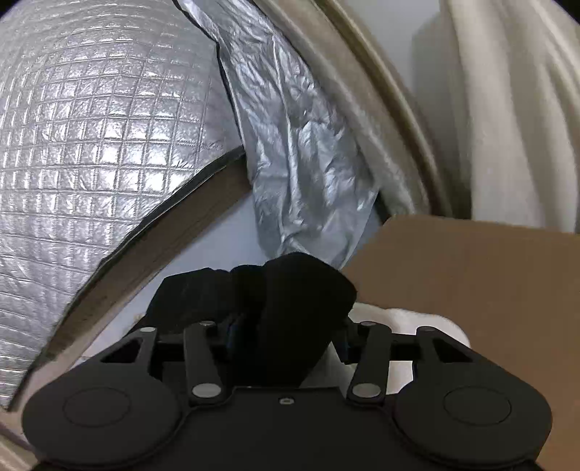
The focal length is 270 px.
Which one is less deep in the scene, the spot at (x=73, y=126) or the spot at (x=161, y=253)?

the spot at (x=73, y=126)

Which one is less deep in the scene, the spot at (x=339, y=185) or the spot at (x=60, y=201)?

the spot at (x=60, y=201)

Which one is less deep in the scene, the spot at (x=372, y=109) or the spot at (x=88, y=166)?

the spot at (x=88, y=166)

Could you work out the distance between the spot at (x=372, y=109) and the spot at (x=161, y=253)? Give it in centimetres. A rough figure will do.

approx. 82 cm

